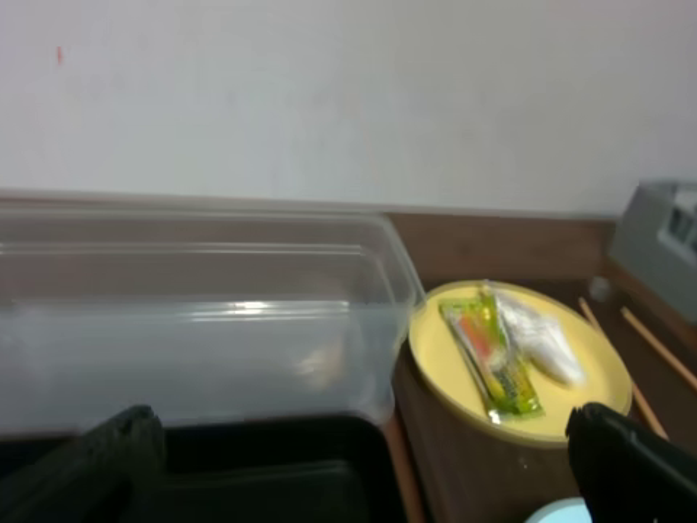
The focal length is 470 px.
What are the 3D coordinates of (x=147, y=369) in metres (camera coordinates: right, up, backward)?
(-0.122, -0.066, -0.289)

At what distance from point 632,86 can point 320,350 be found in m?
0.566

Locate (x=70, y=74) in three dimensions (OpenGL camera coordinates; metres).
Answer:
(-0.295, 0.198, -0.507)

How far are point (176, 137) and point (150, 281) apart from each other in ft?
0.763

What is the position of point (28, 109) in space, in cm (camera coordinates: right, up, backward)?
(-34.7, 16.5, -51.9)

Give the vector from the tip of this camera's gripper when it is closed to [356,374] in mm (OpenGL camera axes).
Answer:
(4, -45, -234)

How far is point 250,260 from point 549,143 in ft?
1.476

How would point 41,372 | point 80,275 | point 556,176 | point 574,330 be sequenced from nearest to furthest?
point 41,372 → point 80,275 → point 574,330 → point 556,176

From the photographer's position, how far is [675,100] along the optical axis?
2.034 feet

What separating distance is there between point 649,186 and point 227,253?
0.505 meters

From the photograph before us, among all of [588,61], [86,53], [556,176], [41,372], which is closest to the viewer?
[41,372]

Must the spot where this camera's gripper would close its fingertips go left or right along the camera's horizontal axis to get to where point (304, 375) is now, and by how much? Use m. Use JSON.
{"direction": "left", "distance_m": 0.032}

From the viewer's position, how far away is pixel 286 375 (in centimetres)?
31.3

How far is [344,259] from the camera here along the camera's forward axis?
40.4 centimetres

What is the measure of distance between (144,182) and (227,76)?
165 millimetres

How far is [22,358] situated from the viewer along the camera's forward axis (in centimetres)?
26.9

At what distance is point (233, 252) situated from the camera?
0.390 m

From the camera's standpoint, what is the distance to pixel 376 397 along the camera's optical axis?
347 millimetres

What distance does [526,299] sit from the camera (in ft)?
1.514

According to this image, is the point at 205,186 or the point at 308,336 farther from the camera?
the point at 205,186

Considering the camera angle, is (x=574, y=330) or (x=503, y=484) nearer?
(x=503, y=484)

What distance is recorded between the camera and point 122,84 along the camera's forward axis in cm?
51.8

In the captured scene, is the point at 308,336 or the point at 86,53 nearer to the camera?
the point at 308,336

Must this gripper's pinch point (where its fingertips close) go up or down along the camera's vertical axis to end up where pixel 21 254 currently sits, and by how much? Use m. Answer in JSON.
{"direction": "up", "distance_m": 0.039}

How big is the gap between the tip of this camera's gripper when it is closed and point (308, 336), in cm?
20.2

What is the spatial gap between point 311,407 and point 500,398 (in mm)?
141

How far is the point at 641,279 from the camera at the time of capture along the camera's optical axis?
21.85 inches
